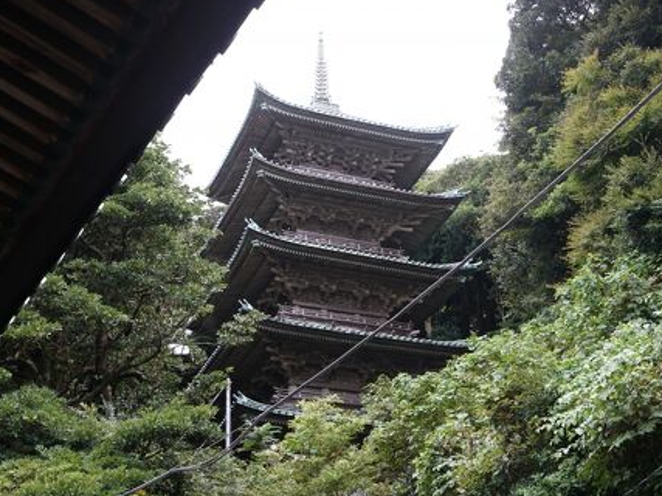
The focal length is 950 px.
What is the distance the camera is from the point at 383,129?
67.5 feet

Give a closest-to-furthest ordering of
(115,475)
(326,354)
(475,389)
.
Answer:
(115,475), (475,389), (326,354)

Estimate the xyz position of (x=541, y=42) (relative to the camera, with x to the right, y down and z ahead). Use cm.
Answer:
(517, -504, 2296)

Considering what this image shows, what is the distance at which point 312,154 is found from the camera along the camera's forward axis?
817 inches

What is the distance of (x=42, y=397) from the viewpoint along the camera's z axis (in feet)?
33.8

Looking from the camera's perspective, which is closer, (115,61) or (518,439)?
(115,61)

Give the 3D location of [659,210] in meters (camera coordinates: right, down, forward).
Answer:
(5.23, -0.60, 14.84)

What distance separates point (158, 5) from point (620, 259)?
11.7 meters

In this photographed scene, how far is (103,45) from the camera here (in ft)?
7.51

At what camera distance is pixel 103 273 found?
12862mm

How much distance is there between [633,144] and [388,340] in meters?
5.78

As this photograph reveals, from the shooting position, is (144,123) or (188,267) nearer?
(144,123)

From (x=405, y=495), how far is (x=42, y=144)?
33.3 feet

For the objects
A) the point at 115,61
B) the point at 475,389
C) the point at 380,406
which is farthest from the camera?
the point at 380,406

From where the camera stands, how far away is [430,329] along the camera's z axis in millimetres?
25663

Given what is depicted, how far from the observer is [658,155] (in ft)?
54.0

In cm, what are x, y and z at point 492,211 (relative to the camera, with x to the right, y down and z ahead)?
(356, -80, 2074)

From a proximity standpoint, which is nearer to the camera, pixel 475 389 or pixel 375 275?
pixel 475 389

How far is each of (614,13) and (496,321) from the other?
8.51 metres

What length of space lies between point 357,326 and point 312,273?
1.36 meters

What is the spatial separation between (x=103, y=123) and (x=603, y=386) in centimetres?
670

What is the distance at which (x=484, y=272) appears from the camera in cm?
2461

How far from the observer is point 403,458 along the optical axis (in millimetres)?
11889
